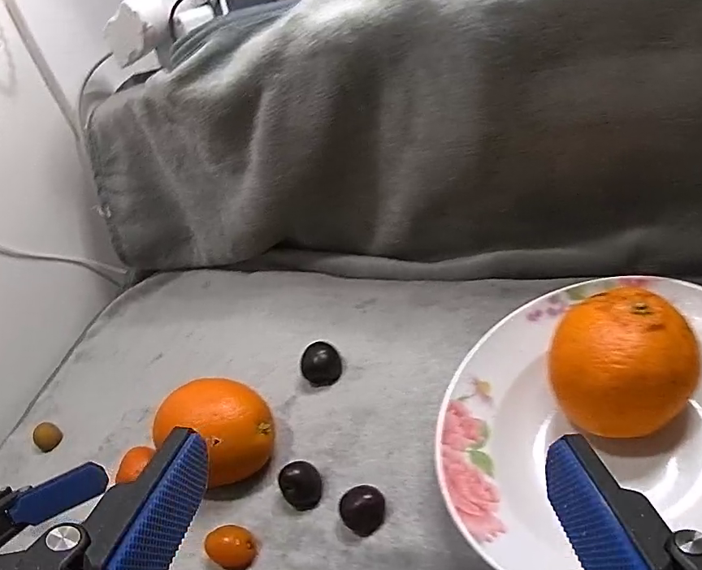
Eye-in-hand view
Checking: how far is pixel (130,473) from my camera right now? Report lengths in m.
0.281 meters.
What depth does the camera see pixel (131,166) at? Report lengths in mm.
463 millimeters.
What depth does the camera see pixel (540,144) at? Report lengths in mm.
260 millimeters.
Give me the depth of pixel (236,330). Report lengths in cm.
40.0 centimeters.
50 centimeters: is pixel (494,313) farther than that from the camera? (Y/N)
N.
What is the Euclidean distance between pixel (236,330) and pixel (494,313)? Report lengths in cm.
20.6 centimeters.
